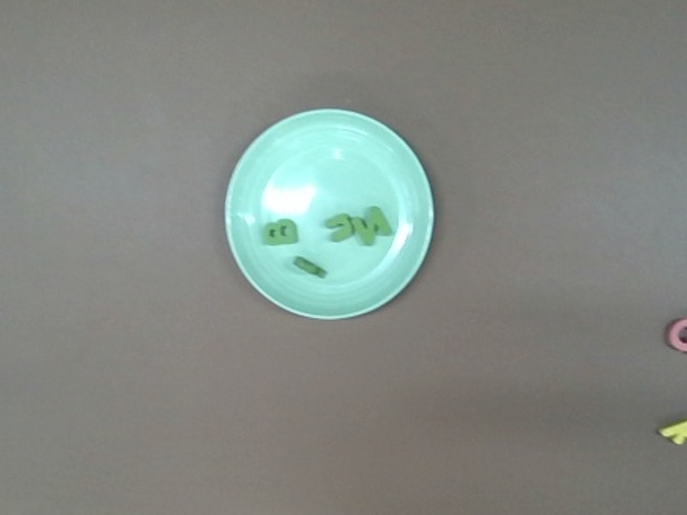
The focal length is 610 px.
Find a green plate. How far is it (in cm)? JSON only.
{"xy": [304, 161], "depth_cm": 60.2}
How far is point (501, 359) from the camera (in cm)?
62.9
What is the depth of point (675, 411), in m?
0.630
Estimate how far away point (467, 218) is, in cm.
60.8
